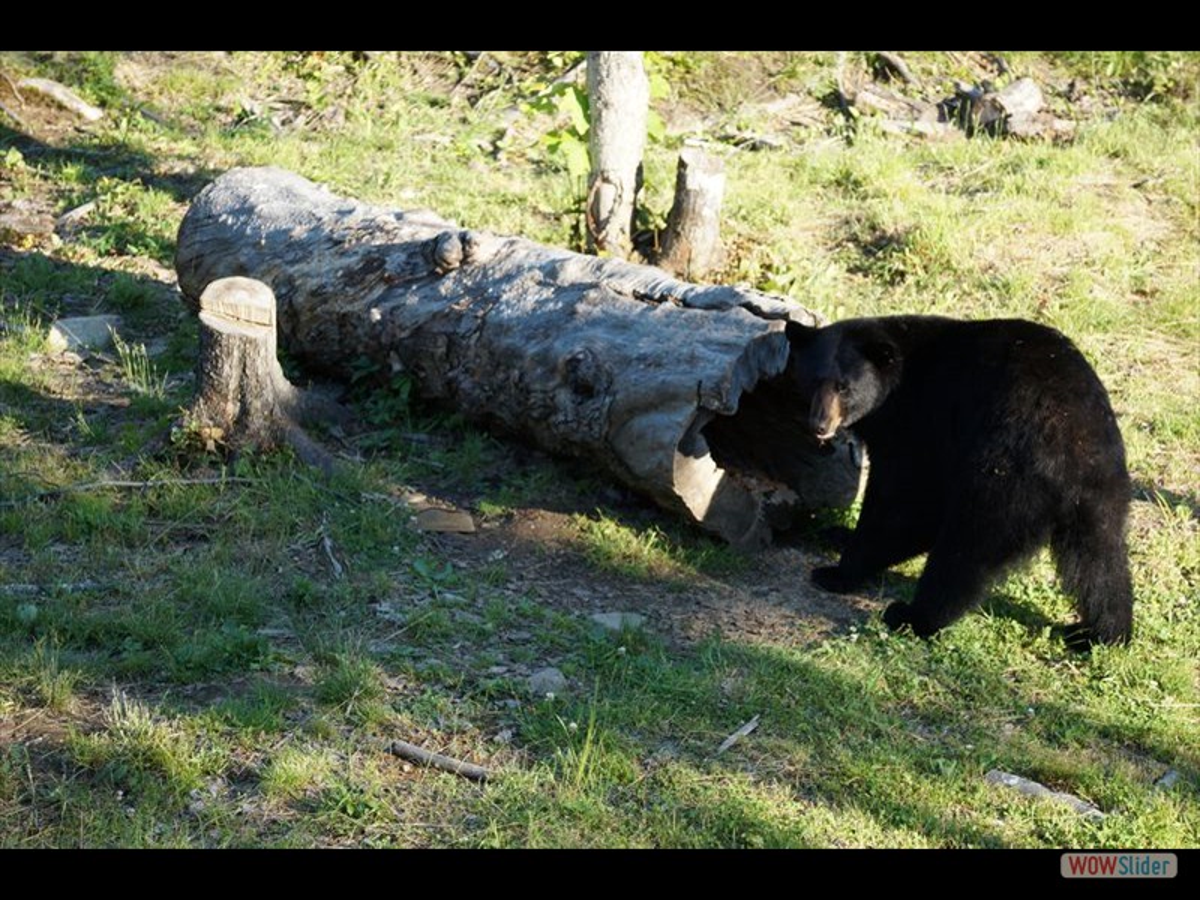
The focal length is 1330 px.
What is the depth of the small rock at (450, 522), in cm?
644.1
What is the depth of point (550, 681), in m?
5.14
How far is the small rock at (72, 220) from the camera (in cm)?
989.8
